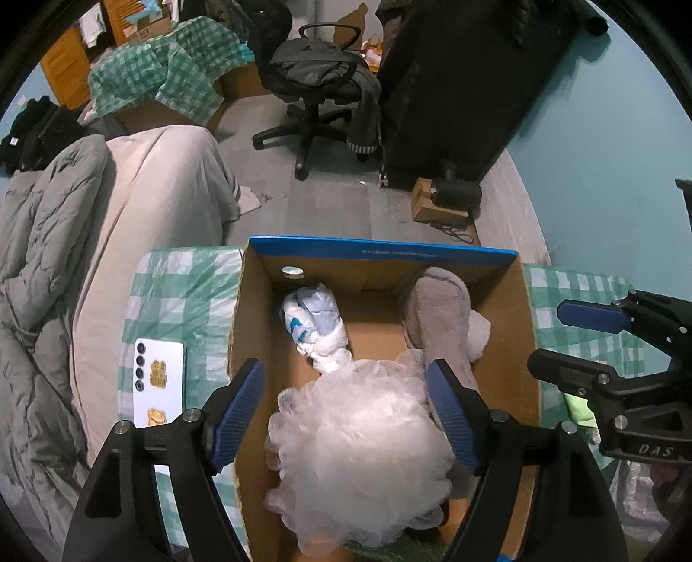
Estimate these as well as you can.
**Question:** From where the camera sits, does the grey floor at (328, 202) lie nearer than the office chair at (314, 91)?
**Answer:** No.

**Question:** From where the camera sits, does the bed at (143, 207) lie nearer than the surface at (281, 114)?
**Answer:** Yes.

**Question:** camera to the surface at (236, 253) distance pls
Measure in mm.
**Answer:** 292 mm.

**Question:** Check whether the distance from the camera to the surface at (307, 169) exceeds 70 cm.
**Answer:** Yes.

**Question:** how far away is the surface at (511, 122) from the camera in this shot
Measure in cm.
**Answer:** 71 cm.

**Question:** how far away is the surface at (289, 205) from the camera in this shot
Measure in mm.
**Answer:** 1134 mm.

